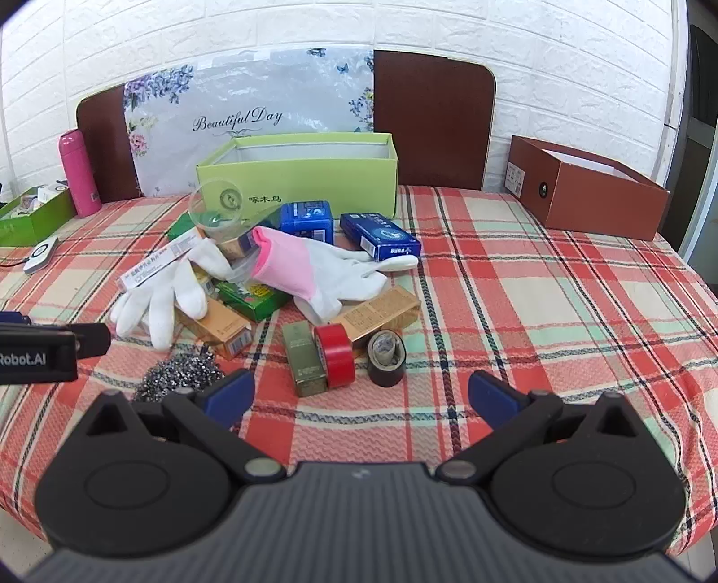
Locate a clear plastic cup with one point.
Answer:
(215,208)

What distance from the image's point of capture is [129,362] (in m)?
0.245

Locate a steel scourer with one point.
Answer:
(179, 374)

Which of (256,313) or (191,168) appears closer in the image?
(256,313)

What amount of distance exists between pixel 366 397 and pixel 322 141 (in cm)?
44.0

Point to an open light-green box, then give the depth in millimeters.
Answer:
[295,179], 411 millimeters

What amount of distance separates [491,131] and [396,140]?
6.84 inches

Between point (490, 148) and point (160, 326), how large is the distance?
0.592 m

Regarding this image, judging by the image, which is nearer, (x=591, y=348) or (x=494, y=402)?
(x=494, y=402)

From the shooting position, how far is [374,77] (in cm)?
46.4

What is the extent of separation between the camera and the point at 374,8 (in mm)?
402

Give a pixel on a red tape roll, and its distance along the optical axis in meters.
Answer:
(337, 356), 0.221 meters

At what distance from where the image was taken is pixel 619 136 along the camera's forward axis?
499 mm

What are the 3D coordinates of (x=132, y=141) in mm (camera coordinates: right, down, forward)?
(-451, -297, 494)

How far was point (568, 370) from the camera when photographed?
0.250m

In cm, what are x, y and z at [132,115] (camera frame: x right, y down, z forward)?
(-43.9, -33.9, 46.4)

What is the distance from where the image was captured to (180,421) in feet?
0.226

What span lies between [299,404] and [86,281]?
35.8 cm

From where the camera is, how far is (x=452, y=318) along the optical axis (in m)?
0.306

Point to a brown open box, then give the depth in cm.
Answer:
(583,191), 40.3 cm

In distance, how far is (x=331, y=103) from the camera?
0.489 meters

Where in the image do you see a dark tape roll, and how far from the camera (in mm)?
(387, 358), 248 mm

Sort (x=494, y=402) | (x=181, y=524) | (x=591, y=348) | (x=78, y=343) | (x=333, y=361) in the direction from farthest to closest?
(x=591, y=348), (x=333, y=361), (x=78, y=343), (x=494, y=402), (x=181, y=524)
